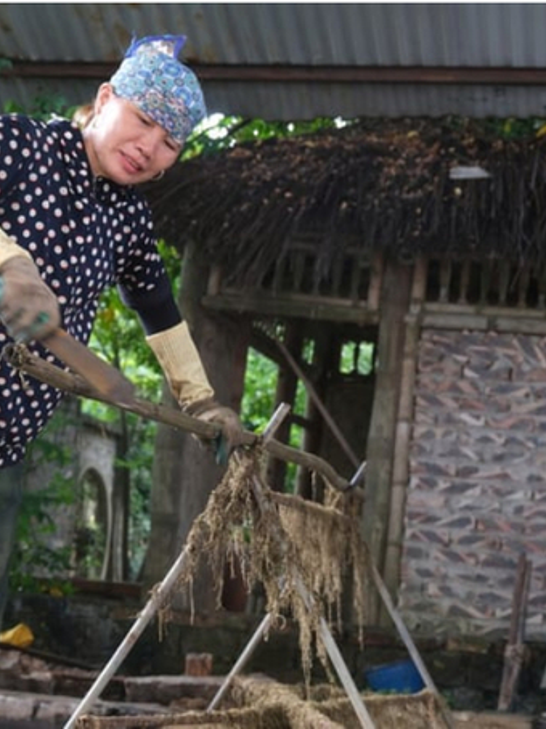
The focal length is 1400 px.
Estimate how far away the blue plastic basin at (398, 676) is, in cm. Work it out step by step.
Opposite edges: (366, 683), (420, 674)
Physical span ≈ 28.6 cm
Span in pixels = sqrt((420 - 366)^2 + (683 - 674)^2) = 55 px
Depth = focal length * physical span / span in pixels = 1400 * 28.6 / 55 = 728.0 cm
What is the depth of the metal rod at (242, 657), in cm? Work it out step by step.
Opposite edges: (272, 615), (211, 711)
Physical span ≈ 32.8 cm
Span in pixels = sqrt((272 - 211)^2 + (711 - 615)^2) = 114 px
Depth = focal length * physical span / span in pixels = 1400 * 32.8 / 114 = 402.8 cm
